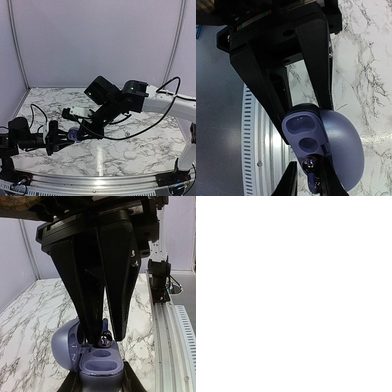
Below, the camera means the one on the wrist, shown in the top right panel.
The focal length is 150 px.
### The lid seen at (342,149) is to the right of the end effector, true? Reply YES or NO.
YES.

